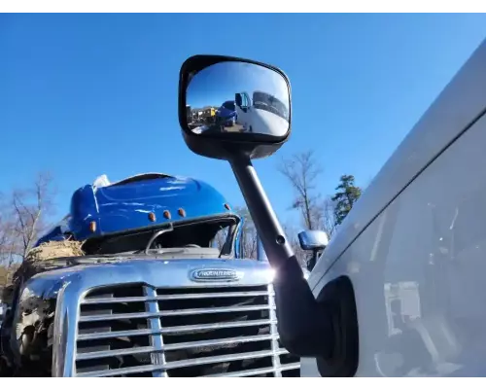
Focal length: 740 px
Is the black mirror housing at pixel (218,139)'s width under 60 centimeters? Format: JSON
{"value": true}

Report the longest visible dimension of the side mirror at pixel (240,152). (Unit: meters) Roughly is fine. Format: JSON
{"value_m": 0.80}

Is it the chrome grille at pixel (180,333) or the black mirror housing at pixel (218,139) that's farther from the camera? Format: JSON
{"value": "chrome grille"}

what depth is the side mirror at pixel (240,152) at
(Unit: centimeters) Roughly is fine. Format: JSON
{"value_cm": 190}

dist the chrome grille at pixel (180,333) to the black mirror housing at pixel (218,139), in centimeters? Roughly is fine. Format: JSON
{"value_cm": 140}

